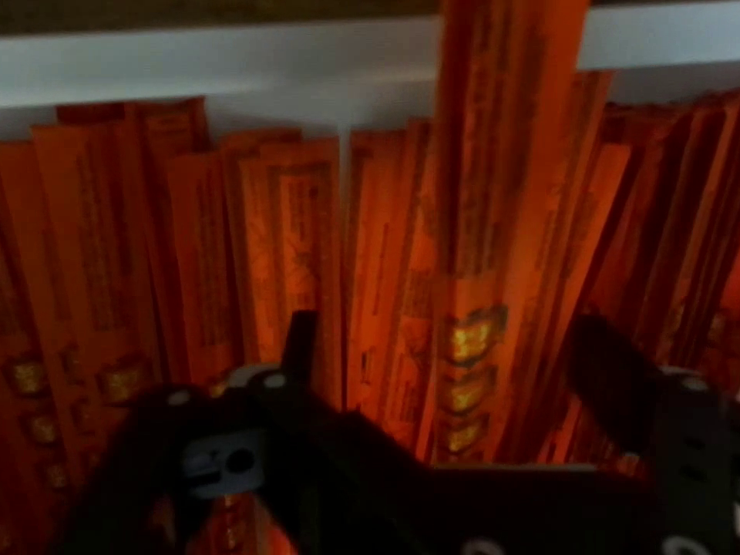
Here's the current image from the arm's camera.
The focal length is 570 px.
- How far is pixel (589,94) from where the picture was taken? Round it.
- 18 cm
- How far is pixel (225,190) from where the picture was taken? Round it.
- 19 cm
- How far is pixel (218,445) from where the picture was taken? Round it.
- 11 cm
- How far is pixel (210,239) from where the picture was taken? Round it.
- 19 cm
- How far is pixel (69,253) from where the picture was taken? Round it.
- 18 cm
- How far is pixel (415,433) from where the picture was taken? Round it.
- 24 cm
